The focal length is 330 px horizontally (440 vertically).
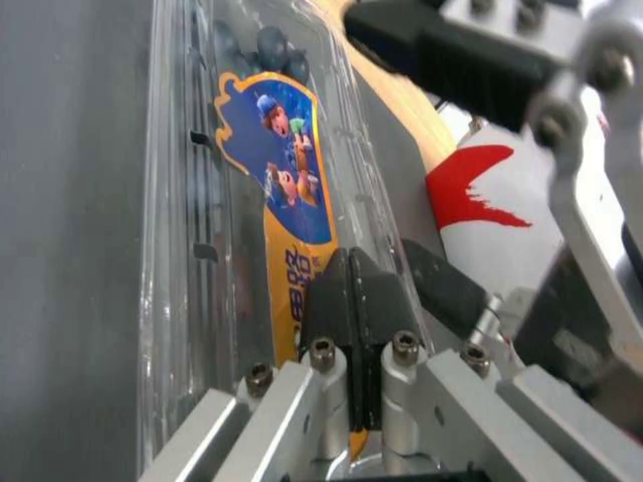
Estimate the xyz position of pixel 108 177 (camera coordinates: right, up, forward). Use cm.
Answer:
(-7.1, 1.8, 11.1)

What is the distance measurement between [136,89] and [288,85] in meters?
0.07

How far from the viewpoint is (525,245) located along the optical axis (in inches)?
10.73

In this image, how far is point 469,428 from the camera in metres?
0.07

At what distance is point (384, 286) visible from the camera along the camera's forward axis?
0.380ft

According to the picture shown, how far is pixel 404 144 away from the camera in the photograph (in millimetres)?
402

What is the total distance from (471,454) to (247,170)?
102 mm

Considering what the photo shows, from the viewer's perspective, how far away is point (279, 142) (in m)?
0.15

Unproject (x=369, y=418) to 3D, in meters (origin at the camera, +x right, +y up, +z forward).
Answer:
(0.017, -0.041, 0.103)

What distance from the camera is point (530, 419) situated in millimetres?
71

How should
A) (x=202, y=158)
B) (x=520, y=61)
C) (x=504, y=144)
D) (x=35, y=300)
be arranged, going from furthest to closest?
1. (x=504, y=144)
2. (x=202, y=158)
3. (x=35, y=300)
4. (x=520, y=61)

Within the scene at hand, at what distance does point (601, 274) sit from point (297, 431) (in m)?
0.07

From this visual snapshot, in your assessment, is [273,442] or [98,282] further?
[98,282]

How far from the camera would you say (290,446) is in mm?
74

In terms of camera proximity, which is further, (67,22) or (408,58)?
(67,22)

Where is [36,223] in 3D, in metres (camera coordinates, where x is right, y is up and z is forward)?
(-0.079, 0.005, 0.091)

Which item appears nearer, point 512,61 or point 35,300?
point 512,61

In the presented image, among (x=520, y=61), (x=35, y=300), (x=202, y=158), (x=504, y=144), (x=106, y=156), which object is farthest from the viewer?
(x=504, y=144)

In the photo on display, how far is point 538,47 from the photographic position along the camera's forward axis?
62 mm

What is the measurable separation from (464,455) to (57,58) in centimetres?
15.7

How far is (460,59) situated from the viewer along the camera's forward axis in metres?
0.07

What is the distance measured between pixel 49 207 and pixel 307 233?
0.09 m
